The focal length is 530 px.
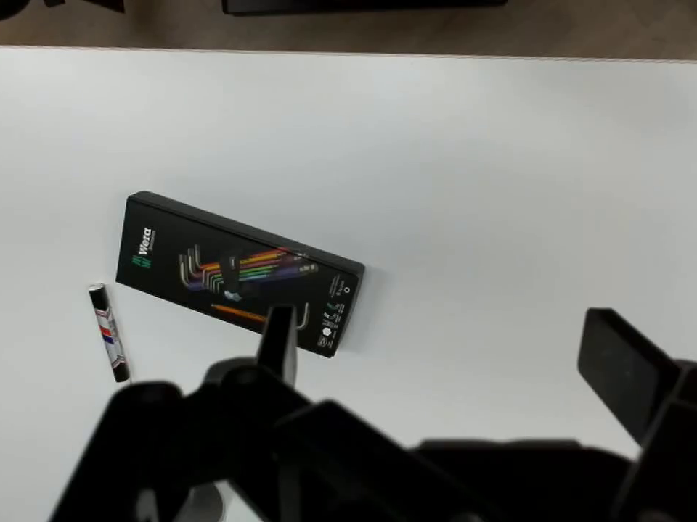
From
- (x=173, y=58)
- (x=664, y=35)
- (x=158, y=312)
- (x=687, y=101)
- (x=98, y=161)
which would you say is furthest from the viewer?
(x=664, y=35)

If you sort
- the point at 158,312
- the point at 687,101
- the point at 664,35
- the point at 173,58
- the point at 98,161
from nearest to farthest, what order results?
1. the point at 687,101
2. the point at 173,58
3. the point at 98,161
4. the point at 158,312
5. the point at 664,35

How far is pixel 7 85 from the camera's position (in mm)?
547

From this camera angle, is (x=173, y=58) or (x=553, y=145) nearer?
(x=553, y=145)

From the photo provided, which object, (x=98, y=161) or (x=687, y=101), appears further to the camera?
(x=98, y=161)

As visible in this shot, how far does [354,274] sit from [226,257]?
0.128 m

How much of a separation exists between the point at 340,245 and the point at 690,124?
32.4cm

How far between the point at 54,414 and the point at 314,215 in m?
0.432

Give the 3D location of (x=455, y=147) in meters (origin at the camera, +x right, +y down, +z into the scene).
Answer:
(0.098, -0.105, 0.492)

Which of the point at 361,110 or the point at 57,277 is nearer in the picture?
the point at 361,110

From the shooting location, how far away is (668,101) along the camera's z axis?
45.2cm

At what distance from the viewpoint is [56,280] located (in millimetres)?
606

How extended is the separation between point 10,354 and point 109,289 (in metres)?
0.174

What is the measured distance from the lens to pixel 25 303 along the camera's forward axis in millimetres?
622

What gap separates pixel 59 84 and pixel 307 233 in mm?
295

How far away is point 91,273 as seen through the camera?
1.953 feet

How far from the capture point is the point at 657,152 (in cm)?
46.5

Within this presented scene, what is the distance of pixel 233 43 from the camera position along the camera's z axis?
1.309 m

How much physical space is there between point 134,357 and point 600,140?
53.9 centimetres

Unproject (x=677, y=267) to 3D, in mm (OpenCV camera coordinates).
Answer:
(299, 6, 489)

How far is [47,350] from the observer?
2.088ft

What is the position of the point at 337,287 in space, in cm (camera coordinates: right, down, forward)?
(-1.0, 2.6, 51.5)

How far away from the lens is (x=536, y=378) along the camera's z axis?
54.2 centimetres
